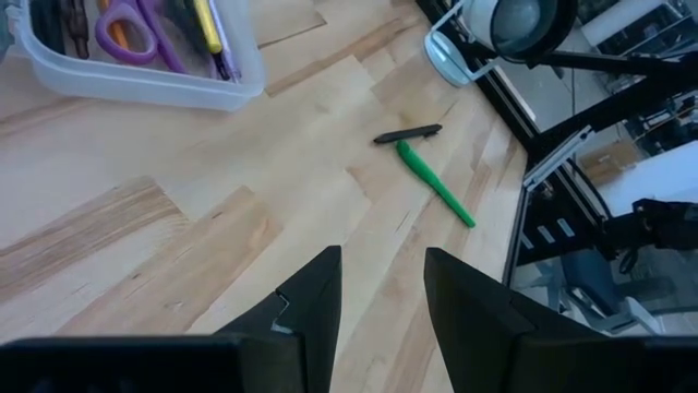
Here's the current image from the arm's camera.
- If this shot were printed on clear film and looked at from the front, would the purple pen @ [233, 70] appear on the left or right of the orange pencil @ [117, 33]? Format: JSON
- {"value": "right"}
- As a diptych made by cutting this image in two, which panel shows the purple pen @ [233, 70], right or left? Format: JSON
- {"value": "left"}
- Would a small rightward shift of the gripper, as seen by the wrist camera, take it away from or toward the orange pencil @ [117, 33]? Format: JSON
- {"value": "away from"}
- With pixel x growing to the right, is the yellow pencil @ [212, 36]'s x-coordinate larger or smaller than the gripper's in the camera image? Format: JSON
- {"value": "smaller"}
